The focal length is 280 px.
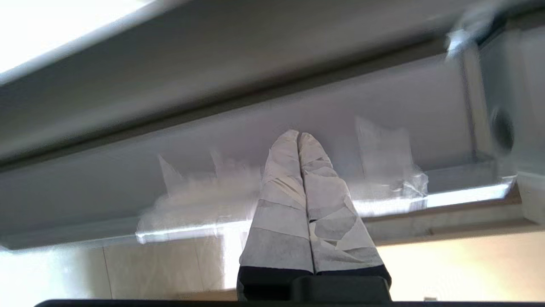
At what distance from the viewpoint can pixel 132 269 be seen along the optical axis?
51.25 inches

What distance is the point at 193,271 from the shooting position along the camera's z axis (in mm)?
1652

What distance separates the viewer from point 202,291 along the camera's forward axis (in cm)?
153.5

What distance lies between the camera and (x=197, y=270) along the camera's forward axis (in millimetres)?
1676

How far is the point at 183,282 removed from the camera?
1.569 m

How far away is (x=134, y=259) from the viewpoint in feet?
4.322

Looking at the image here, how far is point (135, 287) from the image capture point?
1.300m
